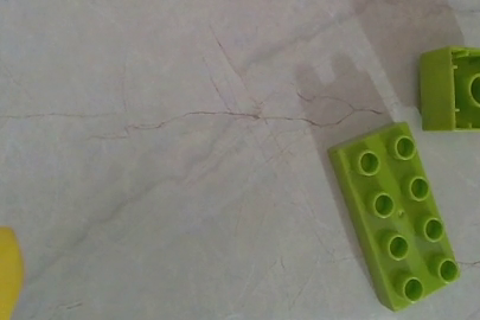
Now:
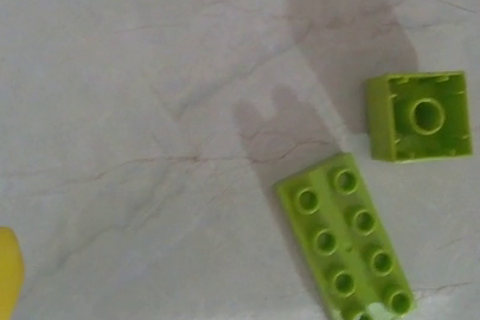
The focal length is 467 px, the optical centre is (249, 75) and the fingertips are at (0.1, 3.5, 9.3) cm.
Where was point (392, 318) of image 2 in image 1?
[440, 284]
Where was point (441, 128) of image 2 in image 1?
out of view
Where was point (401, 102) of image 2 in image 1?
[459, 75]
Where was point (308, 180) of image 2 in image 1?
[366, 144]
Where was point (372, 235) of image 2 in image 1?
[425, 202]
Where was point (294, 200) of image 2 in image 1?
[354, 162]
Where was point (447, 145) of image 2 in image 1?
out of view
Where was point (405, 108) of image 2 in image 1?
[464, 81]
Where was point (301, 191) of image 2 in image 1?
[363, 153]
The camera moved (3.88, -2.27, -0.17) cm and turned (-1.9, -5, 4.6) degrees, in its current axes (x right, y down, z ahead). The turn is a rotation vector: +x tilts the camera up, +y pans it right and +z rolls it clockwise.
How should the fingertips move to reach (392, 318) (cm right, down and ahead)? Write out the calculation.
Match in image 1: (440, 284)
Lens distortion: small
Without the rotation = (440, 284) rotated by (1.9, 5, -4.6) degrees = (503, 256)
Disparity in x = 503 - 392 = 111 px
Pixels from centre = 503 - 249 = 254 px
Depth = (focal length × move right - pixels from centre × move ahead) / disparity = (467 × 3.88 - 254 × (-0.17)) / 111 = (1811.96 - (-43.18)) / 111 = 1855.14 / 111 = 16.7 cm
Right of the camera = (x - centre x) × depth / focal length = (392 - 249) × 16.7 / 467 = 5.1 cm
Down from the camera = (y - centre y) × depth / focal length = (318 - 75) × 16.7 / 467 = 8.7 cm
From the fingertips = (right, down, depth) - fingertips = (5.1, 8.7, 16.7) - (0.1, 3.5, 9.3) = (5.0, 5.2, 7.4) cm
Would closing now pinch that exact spot? no
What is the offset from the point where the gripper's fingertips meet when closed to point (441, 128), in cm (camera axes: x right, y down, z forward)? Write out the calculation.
Match in image 1: out of view, so can't triangulate
Depth by eye ≈ 17.3 cm
Right of the camera = (x - centre x) × depth / focal length = (441 - 249) × 17.3 / 467 = 7.1 cm
Down from the camera = (y - centre y) × depth / focal length = (128 - 75) × 17.3 / 467 = 2.0 cm
From the fingertips = (right, down, depth) - fingertips = (7.1, 2.0, 17.3) - (0.1, 3.5, 9.3) = (7.0, -1.5, 8.0) cm
Would closing now pinch that exact spot? no
